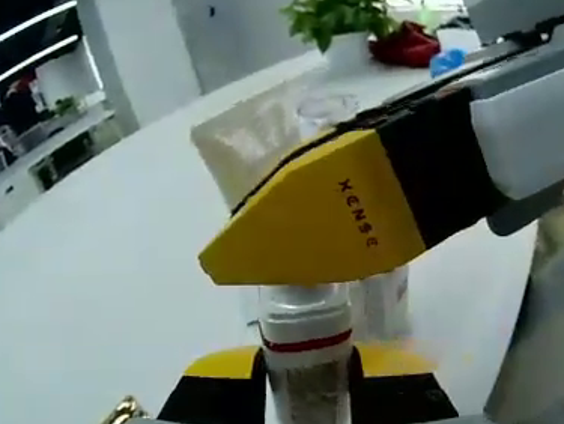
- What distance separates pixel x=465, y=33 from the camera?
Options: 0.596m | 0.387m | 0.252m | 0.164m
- 0.596m
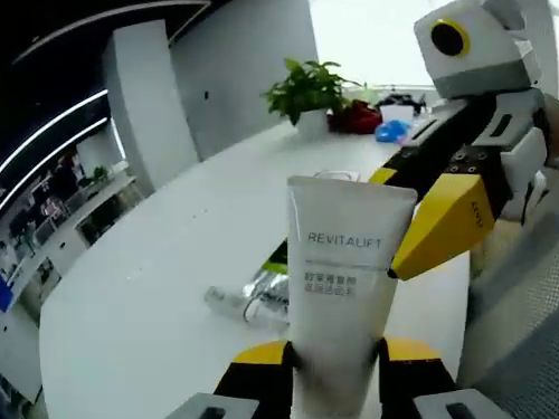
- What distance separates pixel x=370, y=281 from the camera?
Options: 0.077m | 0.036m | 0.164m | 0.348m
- 0.077m
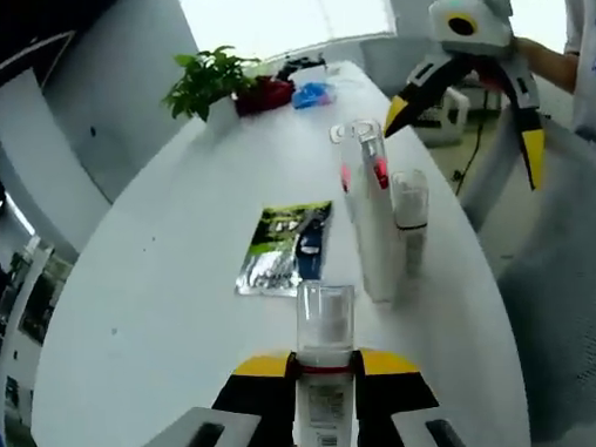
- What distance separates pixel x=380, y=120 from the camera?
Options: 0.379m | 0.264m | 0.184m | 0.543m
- 0.543m
